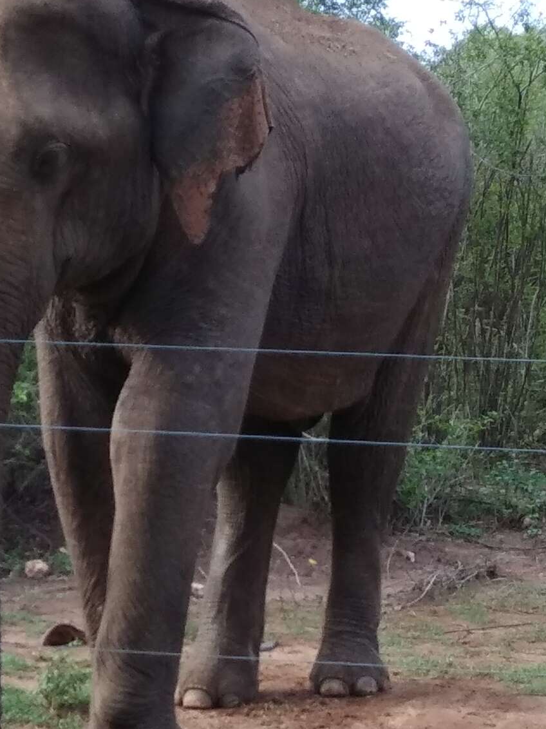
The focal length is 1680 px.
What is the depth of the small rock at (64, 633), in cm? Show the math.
Endpoints: (42, 639), (86, 634)
Real size ≈ 20.5 cm
Size in the image = √((86 − 42)² + (639 − 634)²) = 44 px
Distance from the camera = focal length × real size ÷ size in the image = 1680 × 20.5 ÷ 44 = 782.7 cm
